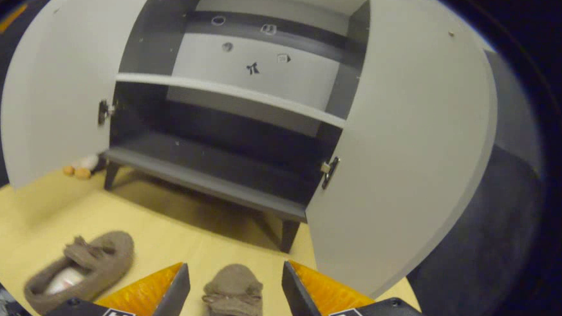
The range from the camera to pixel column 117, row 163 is fourteen inches.
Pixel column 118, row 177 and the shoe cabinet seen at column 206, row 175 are eleven inches apart.
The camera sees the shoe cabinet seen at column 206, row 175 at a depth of fifteen inches.
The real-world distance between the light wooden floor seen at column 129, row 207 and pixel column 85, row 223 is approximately four inches.
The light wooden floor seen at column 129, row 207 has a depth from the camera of thirteen inches.
